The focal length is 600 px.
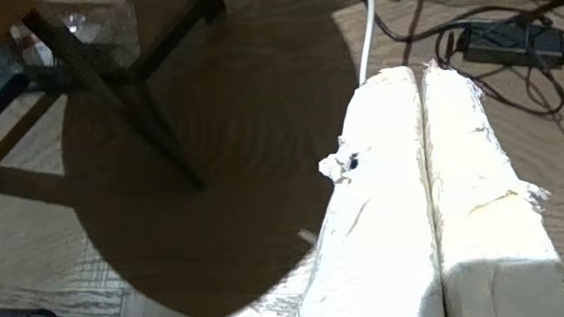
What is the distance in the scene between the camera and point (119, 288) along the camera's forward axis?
0.526m

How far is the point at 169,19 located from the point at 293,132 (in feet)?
0.556

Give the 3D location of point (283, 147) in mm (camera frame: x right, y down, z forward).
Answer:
(3, -10, 550)

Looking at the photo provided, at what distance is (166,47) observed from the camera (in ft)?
1.841

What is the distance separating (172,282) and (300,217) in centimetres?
11.7

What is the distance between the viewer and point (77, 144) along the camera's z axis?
1.897 ft

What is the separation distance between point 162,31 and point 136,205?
159mm

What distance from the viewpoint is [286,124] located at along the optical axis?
55.8cm

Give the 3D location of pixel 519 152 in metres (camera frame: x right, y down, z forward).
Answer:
(0.214, -0.005, 0.518)

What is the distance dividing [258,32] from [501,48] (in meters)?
0.237

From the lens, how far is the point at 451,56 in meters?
0.548

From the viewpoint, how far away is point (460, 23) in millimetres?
553

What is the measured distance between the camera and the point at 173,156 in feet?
1.676

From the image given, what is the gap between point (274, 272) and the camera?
511 mm

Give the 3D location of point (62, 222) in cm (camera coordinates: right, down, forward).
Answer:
(-18.7, 5.4, 55.4)

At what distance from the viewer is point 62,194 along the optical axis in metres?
0.563

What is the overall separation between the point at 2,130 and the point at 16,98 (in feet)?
0.106

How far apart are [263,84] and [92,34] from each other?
169 millimetres
